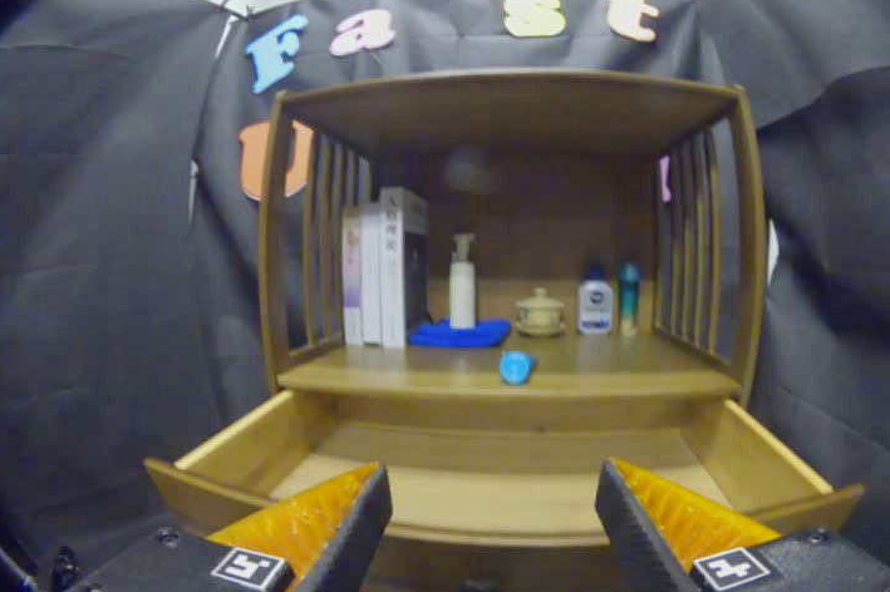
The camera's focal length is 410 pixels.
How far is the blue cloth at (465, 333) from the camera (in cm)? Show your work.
Actual span ≈ 14.6 cm
Edges: (413, 333), (509, 333)
Span in pixels = 509 - 413 = 96 px
Distance from the camera = focal length × actual span / span in pixels = 410 × 14.6 / 96 = 62.4 cm
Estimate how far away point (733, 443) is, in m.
0.34
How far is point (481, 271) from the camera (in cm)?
72.4
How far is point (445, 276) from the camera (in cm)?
72.8
